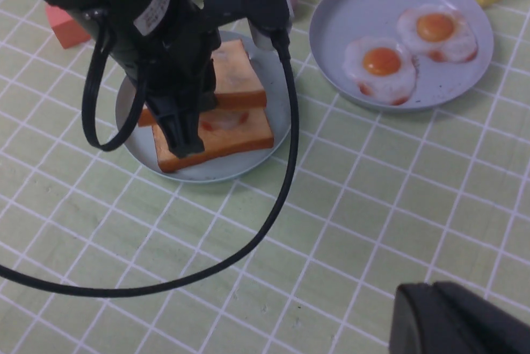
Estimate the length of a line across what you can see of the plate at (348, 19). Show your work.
Real size ≈ 17.8 cm
Edges: (313, 56), (492, 56)
Apparent size = 492 − 313 = 179 px
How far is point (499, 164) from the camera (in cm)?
46.1
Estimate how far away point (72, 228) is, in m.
0.472
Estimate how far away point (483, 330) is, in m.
0.090
